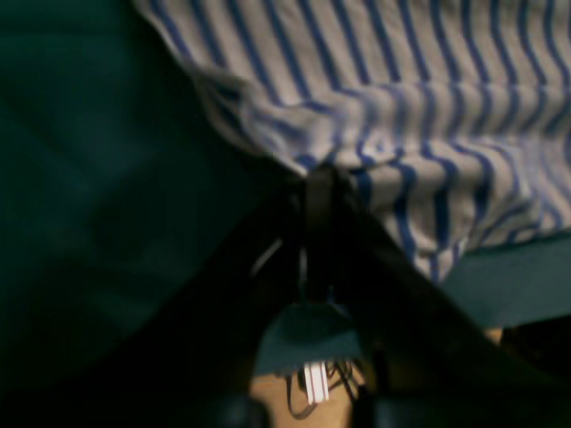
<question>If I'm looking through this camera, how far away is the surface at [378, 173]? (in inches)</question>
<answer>6.0</answer>
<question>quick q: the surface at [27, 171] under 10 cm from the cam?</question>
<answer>no</answer>
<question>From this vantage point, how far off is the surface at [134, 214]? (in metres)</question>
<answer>0.159</answer>
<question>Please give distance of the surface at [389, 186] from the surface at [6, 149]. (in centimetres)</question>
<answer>17.2</answer>
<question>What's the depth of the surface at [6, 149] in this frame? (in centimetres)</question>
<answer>15.1</answer>
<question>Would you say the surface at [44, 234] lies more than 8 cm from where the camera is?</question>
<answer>yes</answer>
